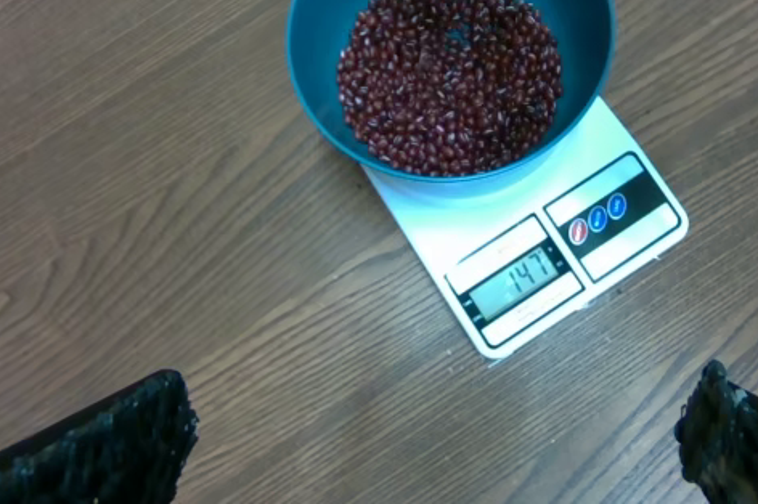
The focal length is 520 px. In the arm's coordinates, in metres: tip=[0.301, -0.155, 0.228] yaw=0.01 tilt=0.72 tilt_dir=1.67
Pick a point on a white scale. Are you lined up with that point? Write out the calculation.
White scale: at (529, 238)
Where the gripper would land if lowered straight down: (472, 370)
Error right in the picture ≈ 0.036 m
Error up in the picture ≈ 0.079 m
Picture right, in the arm's axes = (cos(yaw), sin(yaw)) = (cos(0.01), sin(0.01)) = (1.000, 0.010)
Picture up, in the arm's axes = (-sin(yaw), cos(yaw)) = (-0.010, 1.000)
Move = error right × picture right + error up × picture up = 0.036 × (1.000, 0.010) + 0.079 × (-0.010, 1.000) = (0.035, 0.079) m
Goal = tip + move = (0.301, -0.155) + (0.035, 0.079) = (0.336, -0.076) m
Distance to move = √(0.035² + 0.079²) = 0.086 m
Lined up (within 0.02 m)? 0.086 ≥ 0.02, so no
